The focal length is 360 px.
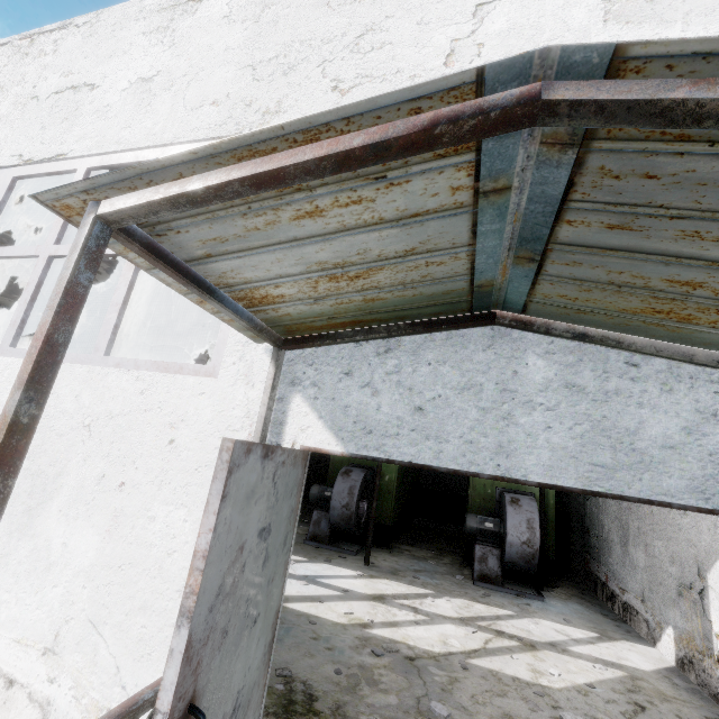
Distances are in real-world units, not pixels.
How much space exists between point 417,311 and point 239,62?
3834 mm

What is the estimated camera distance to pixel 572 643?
215 inches

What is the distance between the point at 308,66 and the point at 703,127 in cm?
392

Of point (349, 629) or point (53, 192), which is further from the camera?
point (349, 629)

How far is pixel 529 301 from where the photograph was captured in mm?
2027

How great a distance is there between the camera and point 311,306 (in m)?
2.16

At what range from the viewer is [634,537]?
675 cm

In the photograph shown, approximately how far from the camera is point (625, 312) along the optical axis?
1.83 m

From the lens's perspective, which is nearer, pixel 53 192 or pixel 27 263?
pixel 53 192

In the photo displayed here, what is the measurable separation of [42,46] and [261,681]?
854 centimetres

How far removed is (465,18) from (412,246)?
313 centimetres

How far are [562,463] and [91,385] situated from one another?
12.0ft

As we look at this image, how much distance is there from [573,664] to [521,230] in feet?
19.9

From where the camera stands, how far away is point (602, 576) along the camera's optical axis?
806 cm

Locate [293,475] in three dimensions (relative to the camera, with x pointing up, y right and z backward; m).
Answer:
(-0.69, -0.39, -2.14)

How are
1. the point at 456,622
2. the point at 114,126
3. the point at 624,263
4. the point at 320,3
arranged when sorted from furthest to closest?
the point at 456,622 → the point at 114,126 → the point at 320,3 → the point at 624,263

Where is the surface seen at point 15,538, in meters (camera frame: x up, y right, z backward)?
(-1.43, -2.74, -2.86)

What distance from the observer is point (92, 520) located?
107 inches

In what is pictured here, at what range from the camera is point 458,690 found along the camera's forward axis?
12.5 feet

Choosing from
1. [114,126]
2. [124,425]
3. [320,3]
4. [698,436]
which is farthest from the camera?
[114,126]

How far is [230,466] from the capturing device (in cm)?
131

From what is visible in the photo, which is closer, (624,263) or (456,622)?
(624,263)

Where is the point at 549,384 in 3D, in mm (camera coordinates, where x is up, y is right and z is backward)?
(-151, 1140, -2152)
